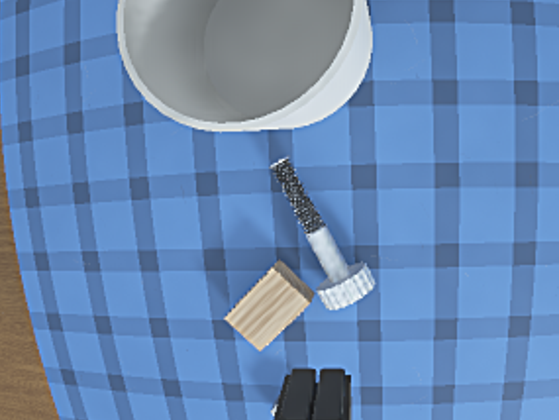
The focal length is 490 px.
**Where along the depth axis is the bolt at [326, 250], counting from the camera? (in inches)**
9.4in

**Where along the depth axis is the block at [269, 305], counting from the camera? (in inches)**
10.0in

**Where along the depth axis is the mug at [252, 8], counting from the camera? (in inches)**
9.5in

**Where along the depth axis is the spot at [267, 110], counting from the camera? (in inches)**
9.8in

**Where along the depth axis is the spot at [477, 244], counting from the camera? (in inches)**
9.4in

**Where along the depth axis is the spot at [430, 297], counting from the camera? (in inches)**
9.9in

